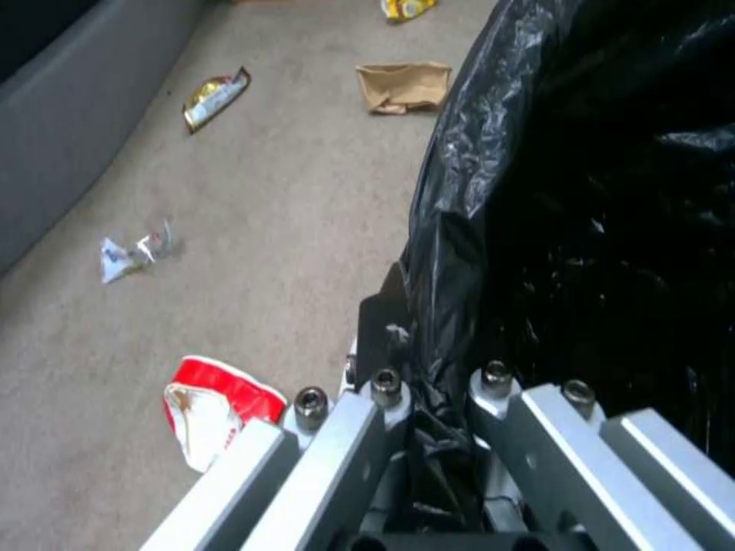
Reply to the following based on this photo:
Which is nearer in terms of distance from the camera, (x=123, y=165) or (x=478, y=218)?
(x=478, y=218)

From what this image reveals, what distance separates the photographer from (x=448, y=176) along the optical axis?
126 mm

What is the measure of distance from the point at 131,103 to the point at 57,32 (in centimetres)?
18.4

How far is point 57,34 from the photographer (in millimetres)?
718

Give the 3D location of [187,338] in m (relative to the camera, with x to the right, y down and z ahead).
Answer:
(-0.283, 0.067, 0.596)

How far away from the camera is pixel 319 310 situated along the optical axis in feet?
1.97

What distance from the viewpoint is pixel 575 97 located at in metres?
0.16

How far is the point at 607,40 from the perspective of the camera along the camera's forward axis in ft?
0.48

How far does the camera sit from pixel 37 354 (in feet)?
1.98

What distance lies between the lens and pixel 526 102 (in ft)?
0.41

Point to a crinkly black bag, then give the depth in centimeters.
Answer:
(583, 184), 19.2 centimeters

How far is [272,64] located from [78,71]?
0.45 metres

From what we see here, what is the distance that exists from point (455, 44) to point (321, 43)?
0.37 metres

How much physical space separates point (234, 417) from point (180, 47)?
95.4cm

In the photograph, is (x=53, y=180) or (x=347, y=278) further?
(x=53, y=180)

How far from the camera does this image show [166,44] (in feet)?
3.32

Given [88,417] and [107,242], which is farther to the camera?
[107,242]

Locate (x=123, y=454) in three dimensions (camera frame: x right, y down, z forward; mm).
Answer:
(-328, 175, 508)
